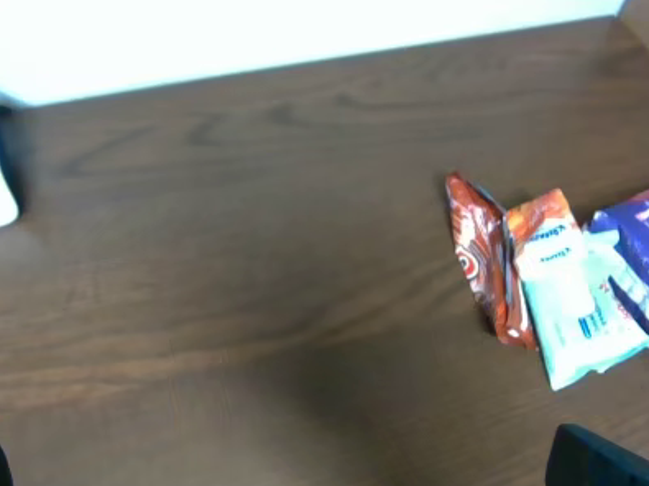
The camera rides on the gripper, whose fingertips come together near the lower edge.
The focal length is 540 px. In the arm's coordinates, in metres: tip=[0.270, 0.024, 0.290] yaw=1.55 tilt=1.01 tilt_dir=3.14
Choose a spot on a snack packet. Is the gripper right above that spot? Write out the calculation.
Snack packet: pixel (478, 227)
Spot straight below the gripper: below the picture
Offset right in the picture ~ 0.178 m
Offset up in the picture ~ 0.282 m
Picture right, in the arm's axes = (cos(yaw), sin(yaw)) = (cos(1.55), sin(1.55)) = (0.021, 1.000)
Picture up, in the arm's axes = (-sin(yaw), cos(yaw)) = (-1.000, 0.021)
Move = offset right * picture right + offset up * picture up = 0.178 * (0.021, 1.000) + 0.282 * (-1.000, 0.021) = (-0.278, 0.184) m
Goal = tip + move = (0.270, 0.024) + (-0.278, 0.184) = (-0.008, 0.208) m
Distance to move = sqrt((-0.278)**2 + 0.184**2) = 0.333 m
Lined up (within 0.02 m)? 0.333 >= 0.02, so no
